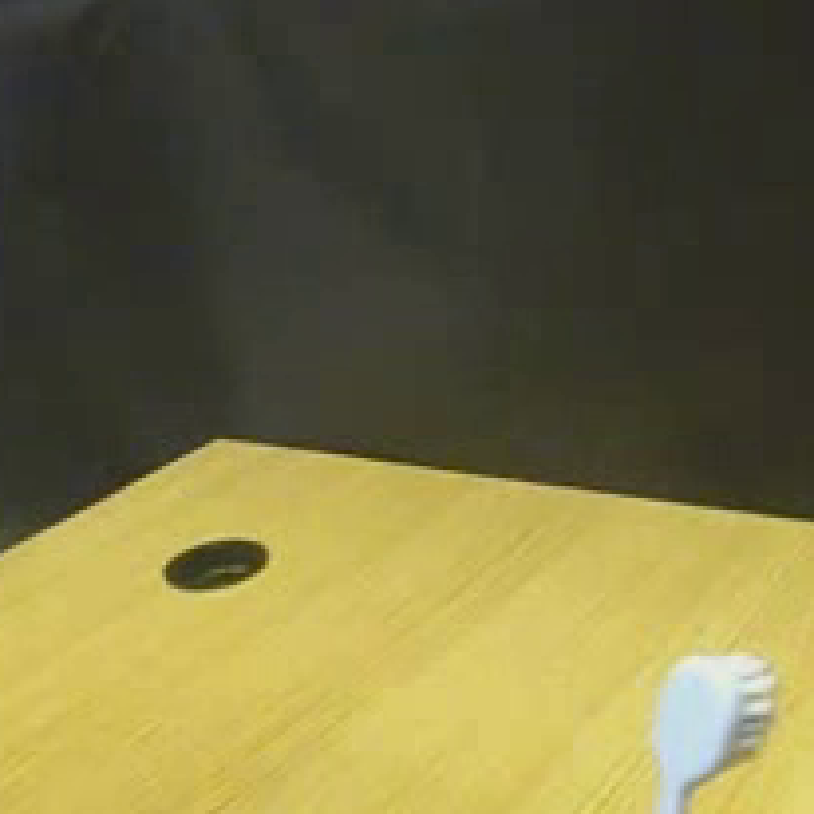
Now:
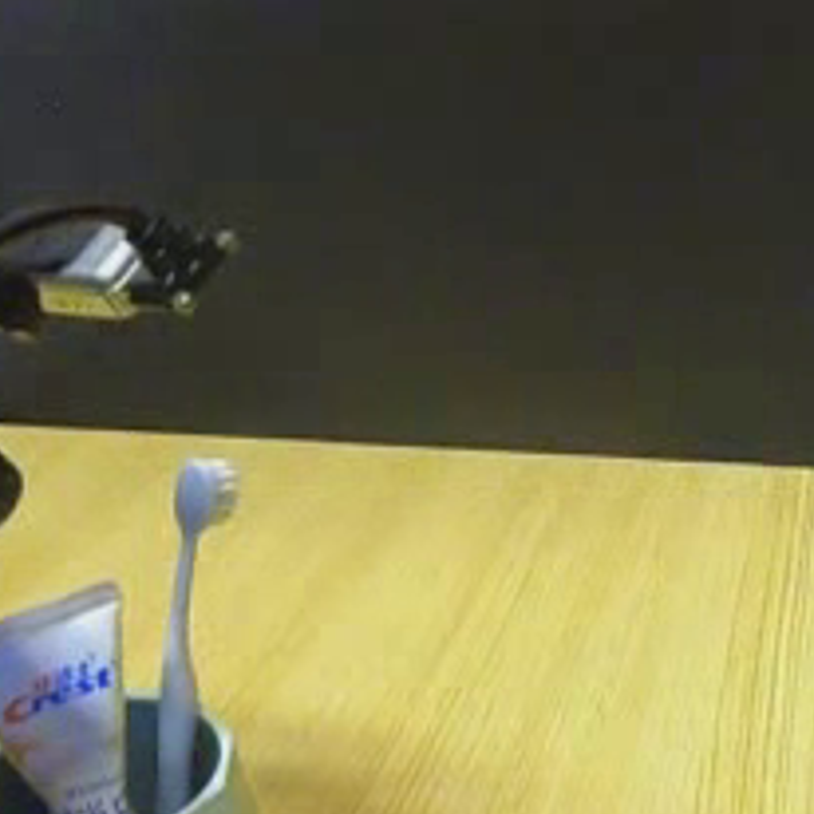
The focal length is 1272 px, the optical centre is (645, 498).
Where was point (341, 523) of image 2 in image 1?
[813, 617]
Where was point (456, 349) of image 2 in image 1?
out of view
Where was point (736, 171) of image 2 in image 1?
out of view
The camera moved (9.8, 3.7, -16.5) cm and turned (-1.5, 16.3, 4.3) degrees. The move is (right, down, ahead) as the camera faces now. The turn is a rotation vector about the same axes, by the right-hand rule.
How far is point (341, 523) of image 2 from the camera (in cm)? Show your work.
In image 1: (813, 617)
Lens distortion: too large to triangulate
Estimated depth ≈ 73.9 cm
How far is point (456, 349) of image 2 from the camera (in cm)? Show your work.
In image 1: out of view, so can't triangulate
Estimated depth ≈ 76.4 cm
